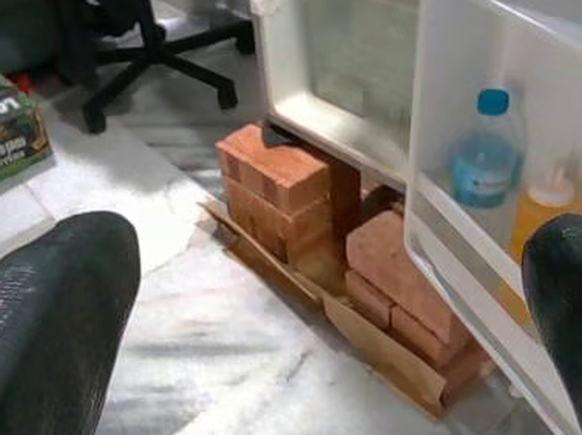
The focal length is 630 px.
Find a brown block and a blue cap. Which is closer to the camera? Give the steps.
Brown block: at (369, 300), depth: about 91.5 cm
Blue cap: at (493, 99), depth: about 58.1 cm
Depths: 58.1 < 91.5
Closer to the camera: blue cap
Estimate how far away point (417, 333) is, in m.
0.864
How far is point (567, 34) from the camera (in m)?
0.440
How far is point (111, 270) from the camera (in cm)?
8.9
